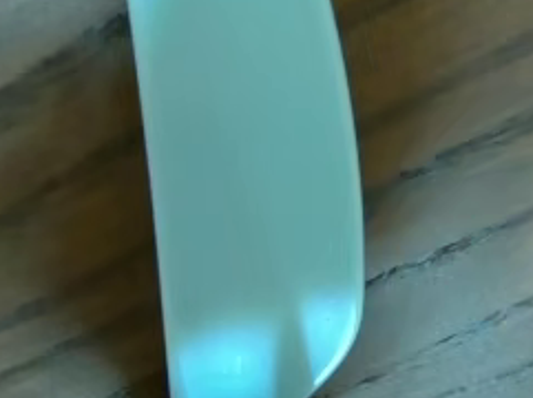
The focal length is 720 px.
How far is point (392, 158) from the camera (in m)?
0.078
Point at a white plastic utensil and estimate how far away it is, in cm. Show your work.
Position in the image: (251, 133)
Edge pixels: (152, 190), (356, 167)
Size in the image = sqrt((356 - 152)^2 + (190 - 167)^2) = 205 px
Actual size ≈ 2.1 cm
Distance = focal length * actual size / size in the image = 720 * 2.1 / 205 = 7.4 cm
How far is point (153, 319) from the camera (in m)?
0.088
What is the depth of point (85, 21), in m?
0.072
